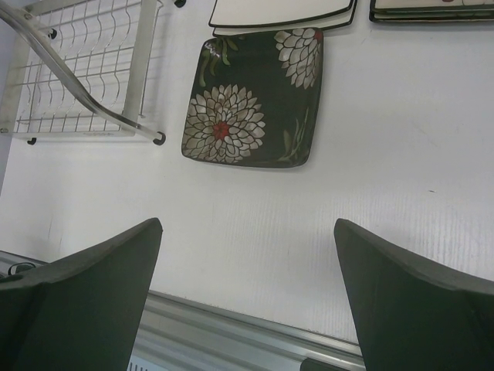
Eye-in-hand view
end effector to the black chrysanthemum plate located at 252,114 axial:
0.275m
the rack located at 76,84 L/R of the jaws:
Left
fingers to the rack located at 76,84 forward along the gripper's axis:
0.253m
